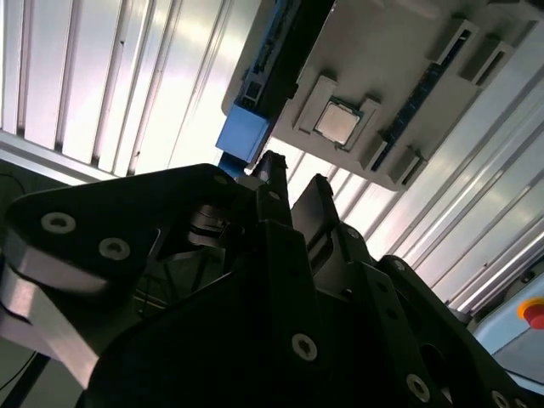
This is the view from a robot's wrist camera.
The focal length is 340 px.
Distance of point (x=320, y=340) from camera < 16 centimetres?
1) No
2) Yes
2
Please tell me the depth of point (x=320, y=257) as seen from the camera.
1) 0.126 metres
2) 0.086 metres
1
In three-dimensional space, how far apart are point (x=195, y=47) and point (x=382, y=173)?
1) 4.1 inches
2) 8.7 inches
2
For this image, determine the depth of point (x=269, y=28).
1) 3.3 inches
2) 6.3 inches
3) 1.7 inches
2
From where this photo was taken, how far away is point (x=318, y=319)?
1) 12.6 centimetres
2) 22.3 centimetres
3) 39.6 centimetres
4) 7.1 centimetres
4
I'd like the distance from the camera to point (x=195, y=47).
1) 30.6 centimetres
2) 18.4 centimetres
1
